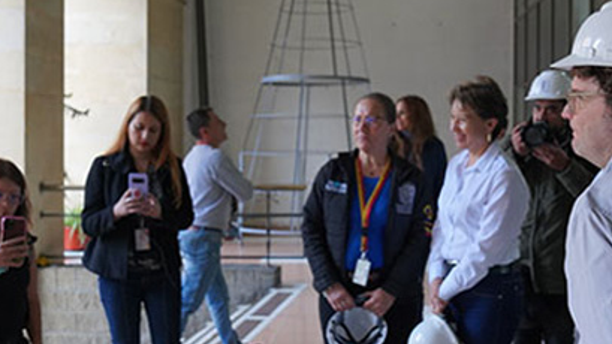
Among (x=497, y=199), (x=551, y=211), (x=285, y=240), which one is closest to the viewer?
(x=497, y=199)

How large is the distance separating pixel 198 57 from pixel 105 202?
36.3 ft

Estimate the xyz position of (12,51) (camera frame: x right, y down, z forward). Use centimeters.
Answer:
(-296, -122, 925)

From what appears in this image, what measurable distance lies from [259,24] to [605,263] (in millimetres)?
14042

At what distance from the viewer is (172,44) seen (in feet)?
47.1

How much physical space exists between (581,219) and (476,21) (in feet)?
45.5

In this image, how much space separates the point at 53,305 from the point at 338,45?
7612 mm

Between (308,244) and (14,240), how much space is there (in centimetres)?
120

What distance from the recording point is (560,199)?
4000mm

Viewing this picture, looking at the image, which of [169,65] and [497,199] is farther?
[169,65]

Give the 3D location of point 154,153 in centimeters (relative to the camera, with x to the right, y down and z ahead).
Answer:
(-71, -9, 427)

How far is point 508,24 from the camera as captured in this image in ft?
48.8

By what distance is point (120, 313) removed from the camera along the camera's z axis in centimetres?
419

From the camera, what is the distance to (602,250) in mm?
1421

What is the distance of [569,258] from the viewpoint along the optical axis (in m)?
1.51

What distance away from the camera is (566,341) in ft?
13.5

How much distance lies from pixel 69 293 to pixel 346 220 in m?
6.06

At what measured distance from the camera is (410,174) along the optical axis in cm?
369

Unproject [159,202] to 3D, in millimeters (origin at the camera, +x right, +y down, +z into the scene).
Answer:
(-670, 139, 4171)

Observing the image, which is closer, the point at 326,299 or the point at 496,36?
the point at 326,299

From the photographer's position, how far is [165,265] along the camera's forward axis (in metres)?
4.20

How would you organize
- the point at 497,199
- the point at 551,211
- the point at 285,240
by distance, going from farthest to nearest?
the point at 285,240, the point at 551,211, the point at 497,199
